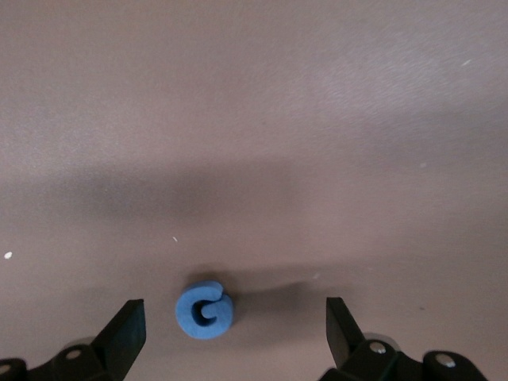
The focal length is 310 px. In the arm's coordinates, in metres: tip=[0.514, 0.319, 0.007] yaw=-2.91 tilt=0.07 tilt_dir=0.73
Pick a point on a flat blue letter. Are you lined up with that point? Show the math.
Flat blue letter: pixel (204, 309)
Where the gripper would land: (237, 293)
Error right in the picture ≈ -0.018 m
Error up in the picture ≈ -0.007 m
Picture right, in the arm's axes = (cos(yaw), sin(yaw)) = (cos(-2.91), sin(-2.91)) = (-0.973, -0.230)
Picture up, in the arm's axes = (-sin(yaw), cos(yaw)) = (0.230, -0.973)
Move = error right × picture right + error up × picture up = -0.018 × (-0.973, -0.230) + (-0.007) × (0.230, -0.973) = (0.016, 0.011) m
Target = tip + move = (0.514, 0.319) + (0.016, 0.011) = (0.530, 0.330) m
Distance to move = √(0.016² + 0.011²) = 0.019 m
Lined up (within 0.02 m)? 0.019 < 0.02, so yes
